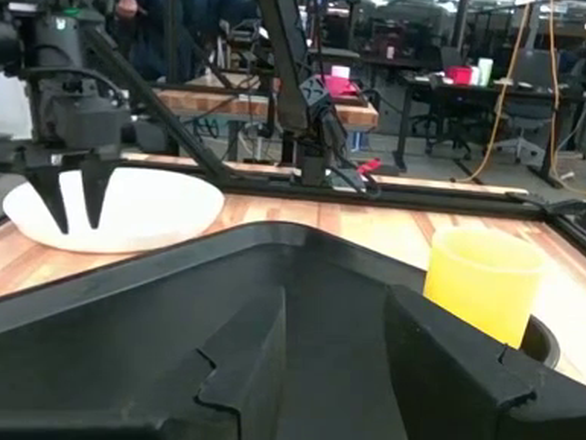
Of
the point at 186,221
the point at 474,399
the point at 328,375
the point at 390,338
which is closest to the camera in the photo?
the point at 474,399

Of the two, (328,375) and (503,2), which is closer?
(328,375)

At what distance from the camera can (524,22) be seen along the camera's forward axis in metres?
4.16

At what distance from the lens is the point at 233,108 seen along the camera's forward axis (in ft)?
5.72

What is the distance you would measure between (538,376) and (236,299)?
16.21 inches

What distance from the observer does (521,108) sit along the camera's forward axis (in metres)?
3.81

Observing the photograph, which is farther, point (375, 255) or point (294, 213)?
point (294, 213)

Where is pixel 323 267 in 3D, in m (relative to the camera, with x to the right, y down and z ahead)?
(0.034, 0.052, 0.545)

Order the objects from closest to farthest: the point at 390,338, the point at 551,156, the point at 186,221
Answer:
the point at 390,338
the point at 186,221
the point at 551,156

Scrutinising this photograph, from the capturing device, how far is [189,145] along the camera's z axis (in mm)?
748

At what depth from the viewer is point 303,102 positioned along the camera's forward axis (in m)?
0.69

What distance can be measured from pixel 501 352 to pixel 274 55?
0.65 meters

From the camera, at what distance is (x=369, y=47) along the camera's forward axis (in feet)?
14.45

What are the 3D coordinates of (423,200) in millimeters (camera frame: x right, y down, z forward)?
(203, -31, 764)

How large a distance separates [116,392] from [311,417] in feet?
0.44

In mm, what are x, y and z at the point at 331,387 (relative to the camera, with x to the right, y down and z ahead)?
(28, 121, 356)

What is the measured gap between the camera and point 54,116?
17.78 inches

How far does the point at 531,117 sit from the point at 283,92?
3.69 metres

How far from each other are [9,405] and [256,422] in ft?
1.05

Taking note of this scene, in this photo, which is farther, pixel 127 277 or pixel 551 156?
pixel 551 156

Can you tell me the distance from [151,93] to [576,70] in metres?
4.66

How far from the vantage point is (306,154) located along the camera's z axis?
2.475ft

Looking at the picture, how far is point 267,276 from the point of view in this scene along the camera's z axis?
1.682ft
